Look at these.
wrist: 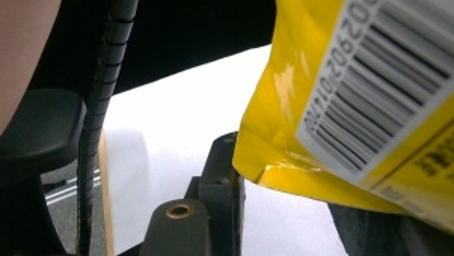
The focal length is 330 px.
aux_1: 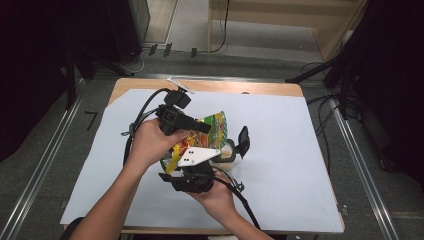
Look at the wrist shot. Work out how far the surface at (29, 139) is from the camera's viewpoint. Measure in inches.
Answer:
9.5 in
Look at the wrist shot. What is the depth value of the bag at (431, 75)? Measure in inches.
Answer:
1.5 in
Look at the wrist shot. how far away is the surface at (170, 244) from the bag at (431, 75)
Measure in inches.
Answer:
2.1 in
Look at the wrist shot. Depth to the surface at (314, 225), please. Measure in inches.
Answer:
8.4 in
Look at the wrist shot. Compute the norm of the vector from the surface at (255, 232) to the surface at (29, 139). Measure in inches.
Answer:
6.7 in
